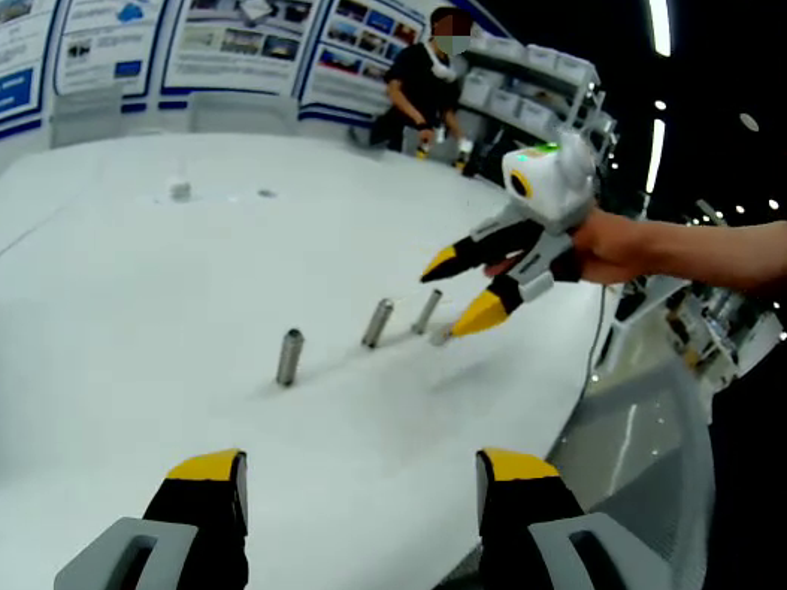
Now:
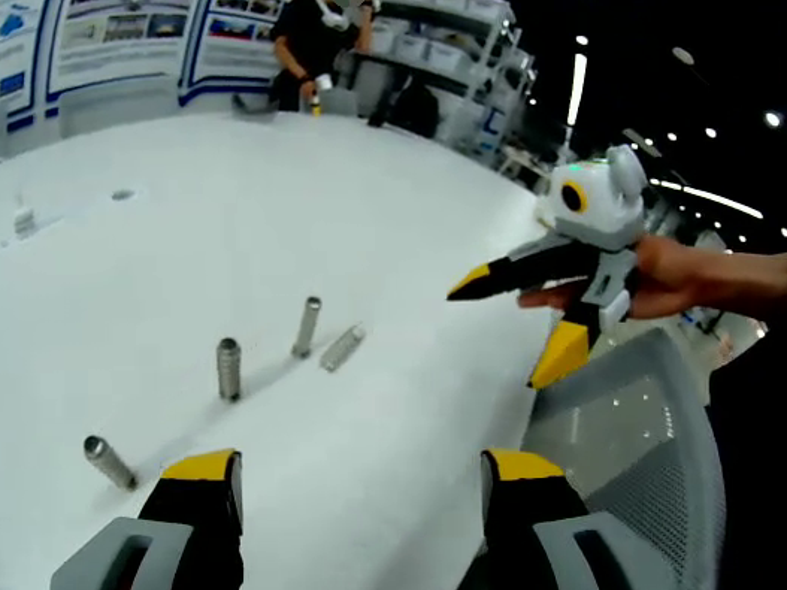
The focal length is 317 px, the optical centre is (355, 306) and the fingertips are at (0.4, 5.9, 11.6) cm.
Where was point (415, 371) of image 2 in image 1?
[467, 371]
